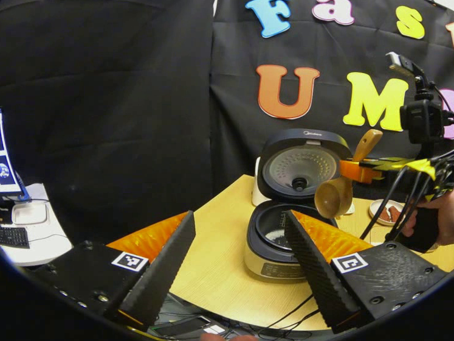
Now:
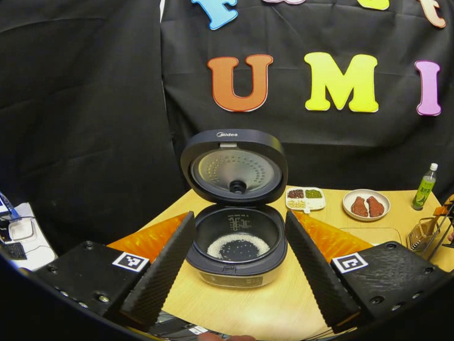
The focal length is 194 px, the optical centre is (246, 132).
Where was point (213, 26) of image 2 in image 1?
[265, 34]
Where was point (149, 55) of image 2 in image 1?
[199, 52]
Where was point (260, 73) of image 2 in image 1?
[306, 85]
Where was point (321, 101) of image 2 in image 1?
[357, 117]
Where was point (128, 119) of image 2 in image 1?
[171, 112]
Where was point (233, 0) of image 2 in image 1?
[287, 12]
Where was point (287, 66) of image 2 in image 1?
[331, 82]
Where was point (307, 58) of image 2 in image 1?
[350, 76]
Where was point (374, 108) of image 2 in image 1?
[401, 127]
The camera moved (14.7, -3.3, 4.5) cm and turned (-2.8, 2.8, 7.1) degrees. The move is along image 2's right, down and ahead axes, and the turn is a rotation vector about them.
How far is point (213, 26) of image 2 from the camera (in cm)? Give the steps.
Same point in image 1: (265, 34)
Lens distortion: too large to triangulate
Depth by eye ≈ 82.4 cm
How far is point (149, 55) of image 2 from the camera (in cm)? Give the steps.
Same point in image 1: (199, 52)
Lens distortion: too large to triangulate
Depth by eye ≈ 82.7 cm
